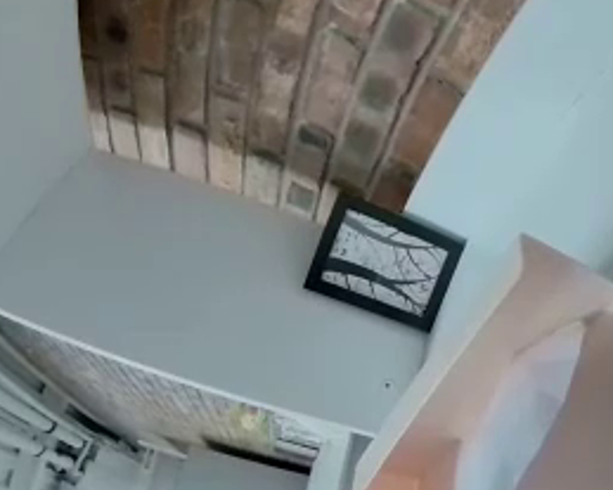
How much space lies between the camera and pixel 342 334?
15.63 inches

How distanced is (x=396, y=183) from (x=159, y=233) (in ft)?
0.970

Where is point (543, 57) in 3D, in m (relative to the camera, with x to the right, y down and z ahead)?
(0.168, -0.168, 0.253)

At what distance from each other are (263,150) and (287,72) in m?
0.121

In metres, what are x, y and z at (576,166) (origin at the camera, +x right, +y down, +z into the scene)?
(0.175, -0.069, 0.209)

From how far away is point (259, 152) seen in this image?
0.552 metres

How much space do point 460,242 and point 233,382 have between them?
28.9 cm

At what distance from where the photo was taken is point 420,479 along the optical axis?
0.198 meters

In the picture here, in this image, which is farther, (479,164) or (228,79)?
(228,79)

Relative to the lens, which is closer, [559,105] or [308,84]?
[559,105]

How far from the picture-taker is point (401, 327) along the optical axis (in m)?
0.412

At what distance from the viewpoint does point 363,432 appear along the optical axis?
32.5cm

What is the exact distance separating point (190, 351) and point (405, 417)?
0.859 feet

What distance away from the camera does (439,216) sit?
0.402m

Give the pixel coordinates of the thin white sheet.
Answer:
(512,441)

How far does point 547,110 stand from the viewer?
0.273m

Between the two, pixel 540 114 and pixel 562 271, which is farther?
pixel 540 114

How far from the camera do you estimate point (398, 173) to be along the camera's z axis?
1.595 ft
